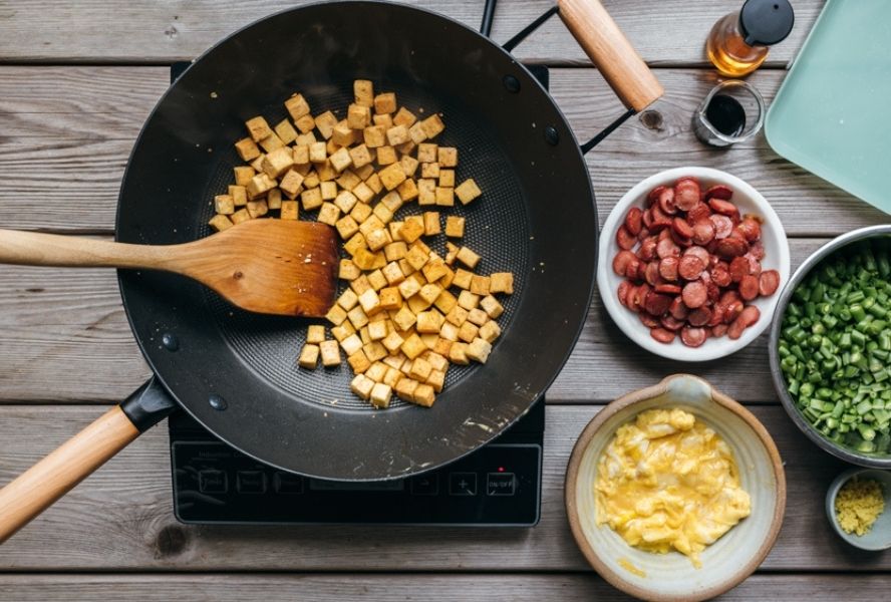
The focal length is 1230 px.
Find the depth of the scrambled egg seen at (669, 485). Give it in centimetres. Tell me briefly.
Approximately 96.7 cm.

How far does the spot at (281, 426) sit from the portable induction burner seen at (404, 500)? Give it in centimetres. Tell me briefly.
Just about 11.3 cm.

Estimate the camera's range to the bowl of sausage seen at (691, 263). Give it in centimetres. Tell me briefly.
Estimated at 94.3 cm.

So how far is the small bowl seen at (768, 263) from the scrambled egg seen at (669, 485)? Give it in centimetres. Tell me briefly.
Looks like 19.0 cm.

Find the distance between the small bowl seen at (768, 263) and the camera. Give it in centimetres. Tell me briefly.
Depth: 96.3 cm.

